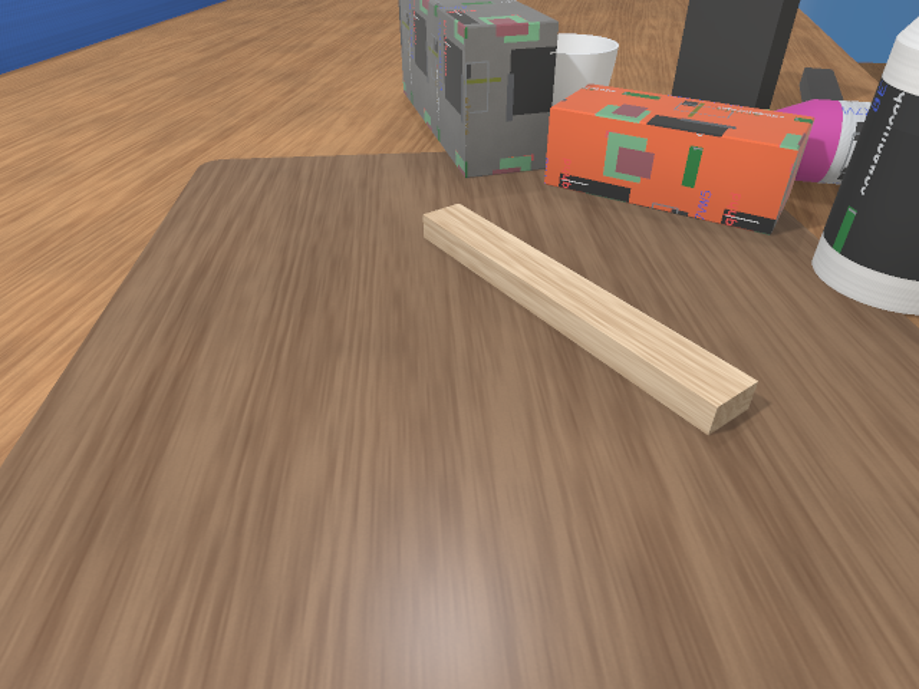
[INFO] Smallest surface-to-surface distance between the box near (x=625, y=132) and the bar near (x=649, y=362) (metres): 0.070 meters
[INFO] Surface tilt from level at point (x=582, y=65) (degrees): 84 degrees
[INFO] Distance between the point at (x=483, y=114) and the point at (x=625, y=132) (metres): 0.078 meters
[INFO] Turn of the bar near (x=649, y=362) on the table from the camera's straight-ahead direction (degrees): 35 degrees
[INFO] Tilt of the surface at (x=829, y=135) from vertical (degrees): 27 degrees
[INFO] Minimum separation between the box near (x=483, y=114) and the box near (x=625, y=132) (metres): 0.008 meters
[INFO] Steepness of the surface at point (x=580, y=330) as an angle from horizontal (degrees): 90 degrees
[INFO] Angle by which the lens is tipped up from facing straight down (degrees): 53 degrees
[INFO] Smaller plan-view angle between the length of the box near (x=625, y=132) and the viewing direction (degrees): 58 degrees
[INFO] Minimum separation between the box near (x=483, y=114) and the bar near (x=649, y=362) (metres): 0.060 meters
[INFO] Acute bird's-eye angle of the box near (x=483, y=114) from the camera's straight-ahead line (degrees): 15 degrees
